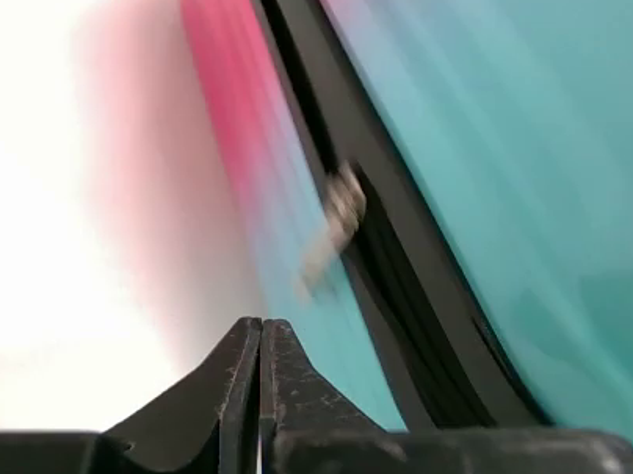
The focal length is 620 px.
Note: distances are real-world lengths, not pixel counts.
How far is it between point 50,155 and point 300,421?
257 mm

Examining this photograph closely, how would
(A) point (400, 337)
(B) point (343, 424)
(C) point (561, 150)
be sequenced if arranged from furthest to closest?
(A) point (400, 337) → (C) point (561, 150) → (B) point (343, 424)

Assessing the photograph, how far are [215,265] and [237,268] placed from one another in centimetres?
1.1

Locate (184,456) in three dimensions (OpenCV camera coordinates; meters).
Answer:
(-0.015, 0.025, 0.066)

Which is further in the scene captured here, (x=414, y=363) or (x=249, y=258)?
(x=249, y=258)

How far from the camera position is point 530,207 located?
0.15 m

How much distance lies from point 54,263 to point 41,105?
0.325 ft

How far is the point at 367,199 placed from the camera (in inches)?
7.39

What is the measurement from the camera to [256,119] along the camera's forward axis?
0.928ft

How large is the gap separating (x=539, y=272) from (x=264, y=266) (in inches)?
6.45

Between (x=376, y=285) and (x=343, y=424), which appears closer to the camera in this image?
(x=343, y=424)

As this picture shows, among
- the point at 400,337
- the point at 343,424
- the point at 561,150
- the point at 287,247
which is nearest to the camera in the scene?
the point at 343,424

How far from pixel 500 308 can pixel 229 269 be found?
0.543 ft

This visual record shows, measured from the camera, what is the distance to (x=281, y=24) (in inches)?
9.00

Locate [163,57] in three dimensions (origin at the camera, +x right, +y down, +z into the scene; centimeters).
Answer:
(-9.5, -11.0, 36.8)

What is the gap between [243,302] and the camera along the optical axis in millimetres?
285

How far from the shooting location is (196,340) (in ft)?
0.87

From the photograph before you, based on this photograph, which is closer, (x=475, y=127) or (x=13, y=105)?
(x=475, y=127)

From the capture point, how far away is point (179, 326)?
0.27 meters

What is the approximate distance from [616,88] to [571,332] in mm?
54

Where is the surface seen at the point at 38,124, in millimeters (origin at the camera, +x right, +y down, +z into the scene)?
(-143, -58, 301)

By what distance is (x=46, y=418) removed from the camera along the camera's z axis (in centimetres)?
22.1

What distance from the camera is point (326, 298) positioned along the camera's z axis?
0.22m
